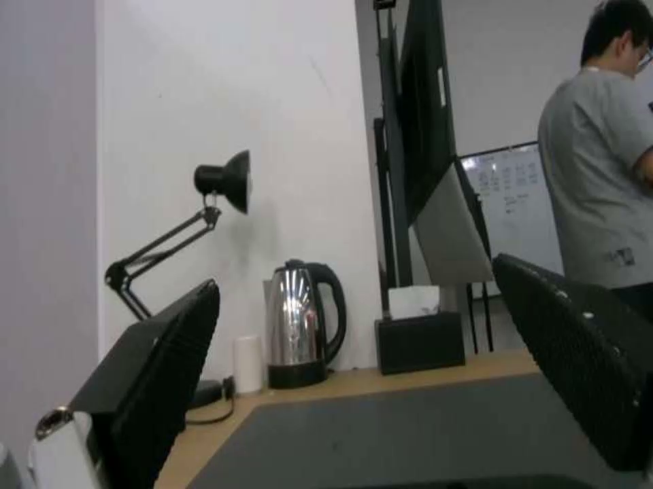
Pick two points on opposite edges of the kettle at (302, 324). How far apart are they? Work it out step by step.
Actual size ≈ 20.2 cm
Edge pixels: (266, 324), (345, 324)
Size in the image = 345 − 266 = 79 px
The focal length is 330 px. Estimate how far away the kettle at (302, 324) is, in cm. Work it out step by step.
Depth = focal length × actual size / size in the image = 330 × 20.2 / 79 = 84.4 cm
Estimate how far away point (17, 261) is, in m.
0.783
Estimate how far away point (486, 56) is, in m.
2.940
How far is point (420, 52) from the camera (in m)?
1.004
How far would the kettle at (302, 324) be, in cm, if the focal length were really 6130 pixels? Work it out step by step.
Depth = focal length × actual size / size in the image = 6130 × 20.2 / 79 = 1567.4 cm
